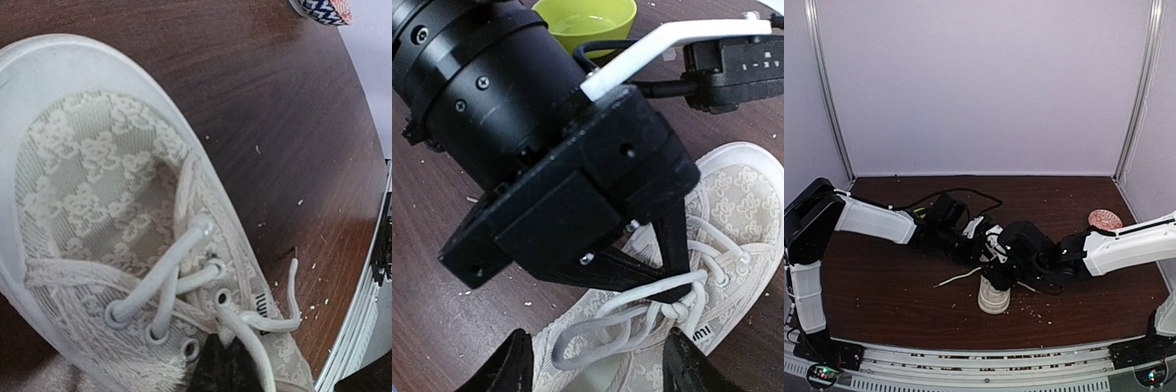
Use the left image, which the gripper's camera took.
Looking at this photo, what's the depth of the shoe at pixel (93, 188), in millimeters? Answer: Close to 86 mm.
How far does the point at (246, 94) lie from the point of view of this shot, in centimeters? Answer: I'd estimate 19.7 cm.
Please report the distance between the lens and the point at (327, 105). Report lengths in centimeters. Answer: Depth: 29.6 cm.
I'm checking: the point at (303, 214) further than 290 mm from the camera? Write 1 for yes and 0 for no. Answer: 0
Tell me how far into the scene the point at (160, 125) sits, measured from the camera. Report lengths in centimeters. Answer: 8.9 cm or so.
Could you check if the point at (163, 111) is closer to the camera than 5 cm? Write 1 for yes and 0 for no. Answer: 0
